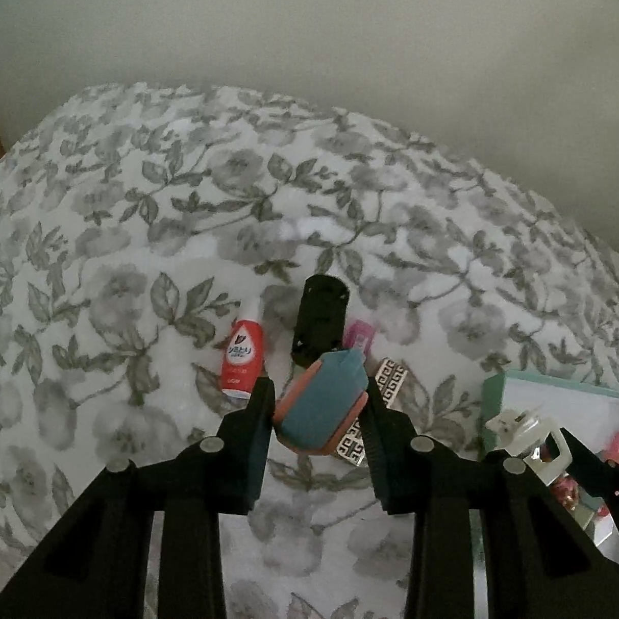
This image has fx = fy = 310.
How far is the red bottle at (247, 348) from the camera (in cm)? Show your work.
Physical size: about 2.6 cm
Opposite edges: (226, 347), (264, 350)
Size in the image = sqrt((264 - 226)^2 + (350 - 347)^2) = 38 px
Depth = focal length * physical size / size in the image = 310 * 2.6 / 38 = 21.2 cm
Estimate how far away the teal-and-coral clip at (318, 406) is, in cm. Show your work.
Physical size: about 4.3 cm
Opposite edges: (289, 448), (359, 349)
Size in the image = sqrt((359 - 289)^2 + (448 - 349)^2) = 121 px
Depth = focal length * physical size / size in the image = 310 * 4.3 / 121 = 11.0 cm
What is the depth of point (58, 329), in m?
0.21
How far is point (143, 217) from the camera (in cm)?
27.4
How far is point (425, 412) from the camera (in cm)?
22.3
